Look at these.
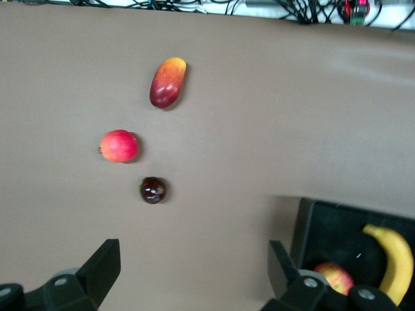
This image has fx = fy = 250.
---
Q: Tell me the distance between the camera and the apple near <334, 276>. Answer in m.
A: 0.506
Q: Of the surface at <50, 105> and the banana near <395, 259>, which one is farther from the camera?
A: surface at <50, 105>
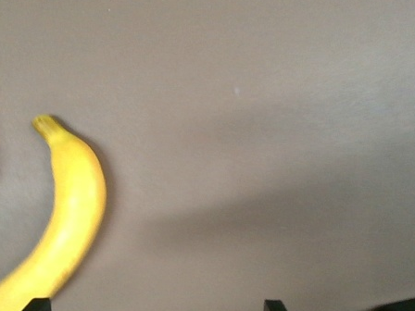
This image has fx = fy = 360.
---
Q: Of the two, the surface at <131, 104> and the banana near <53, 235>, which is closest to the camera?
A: banana near <53, 235>
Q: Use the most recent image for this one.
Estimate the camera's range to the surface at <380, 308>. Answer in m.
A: 0.321
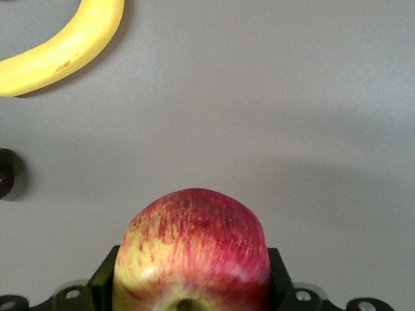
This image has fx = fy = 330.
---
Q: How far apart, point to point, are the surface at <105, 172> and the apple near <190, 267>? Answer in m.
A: 0.283
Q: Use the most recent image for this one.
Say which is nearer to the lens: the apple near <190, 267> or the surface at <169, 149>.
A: apple near <190, 267>
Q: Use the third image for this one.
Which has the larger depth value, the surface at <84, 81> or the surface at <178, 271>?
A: surface at <84, 81>
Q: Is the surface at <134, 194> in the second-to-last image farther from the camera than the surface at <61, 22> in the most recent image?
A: no
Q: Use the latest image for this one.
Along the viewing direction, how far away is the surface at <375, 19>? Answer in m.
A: 0.331
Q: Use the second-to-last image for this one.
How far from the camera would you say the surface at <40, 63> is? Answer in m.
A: 0.292
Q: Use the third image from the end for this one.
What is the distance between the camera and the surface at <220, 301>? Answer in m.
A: 0.591
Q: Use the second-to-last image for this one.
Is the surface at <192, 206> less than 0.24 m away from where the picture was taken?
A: no
